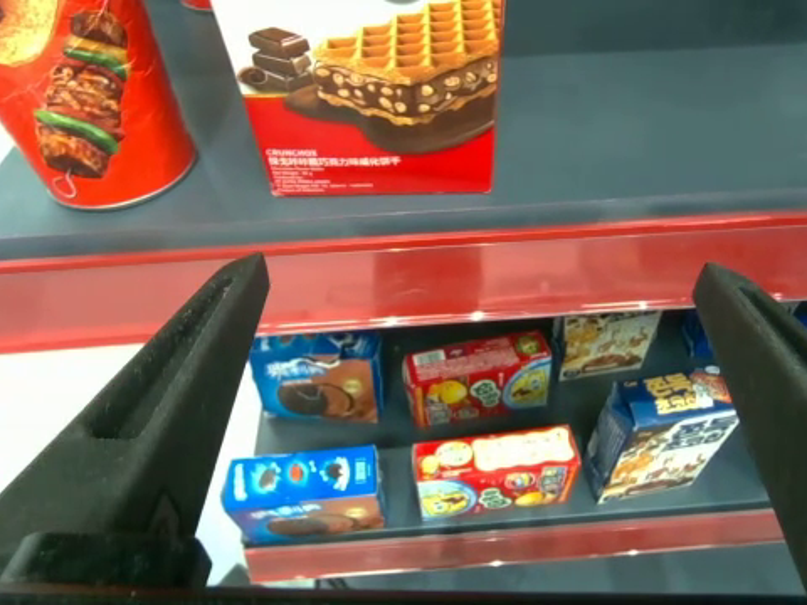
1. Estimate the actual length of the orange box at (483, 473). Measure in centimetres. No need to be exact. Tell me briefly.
The physical length of the orange box at (483, 473) comes to roughly 14 cm.
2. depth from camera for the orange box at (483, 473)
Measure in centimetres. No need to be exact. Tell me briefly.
The orange box at (483, 473) is at a depth of 46 cm.
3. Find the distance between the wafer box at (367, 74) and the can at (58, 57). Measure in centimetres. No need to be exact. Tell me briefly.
As the crow flies, the wafer box at (367, 74) to the can at (58, 57) is 11 cm.
